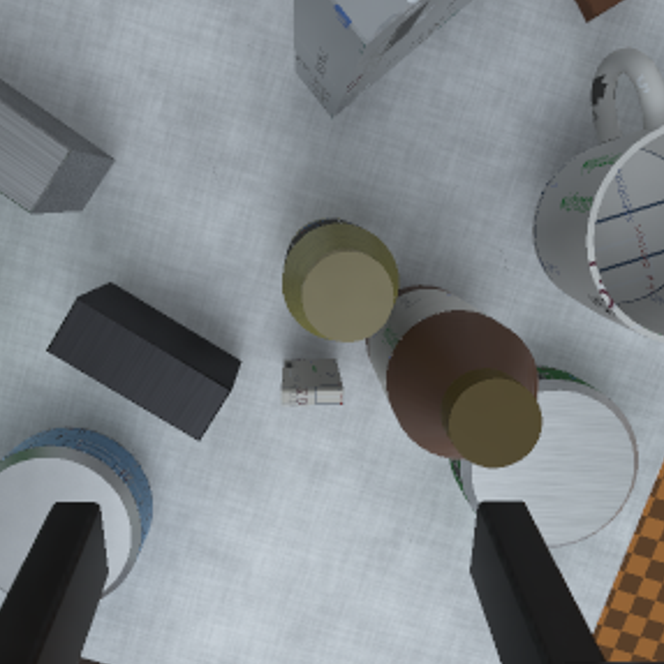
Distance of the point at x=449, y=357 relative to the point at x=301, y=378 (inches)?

4

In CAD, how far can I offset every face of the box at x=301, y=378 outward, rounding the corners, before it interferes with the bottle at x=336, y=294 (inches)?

1

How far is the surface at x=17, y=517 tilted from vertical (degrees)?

90

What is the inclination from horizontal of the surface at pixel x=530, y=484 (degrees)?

0

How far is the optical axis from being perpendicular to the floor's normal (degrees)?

78

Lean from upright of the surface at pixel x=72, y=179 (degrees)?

0

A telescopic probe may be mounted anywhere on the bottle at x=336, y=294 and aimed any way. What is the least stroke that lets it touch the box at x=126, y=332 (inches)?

2

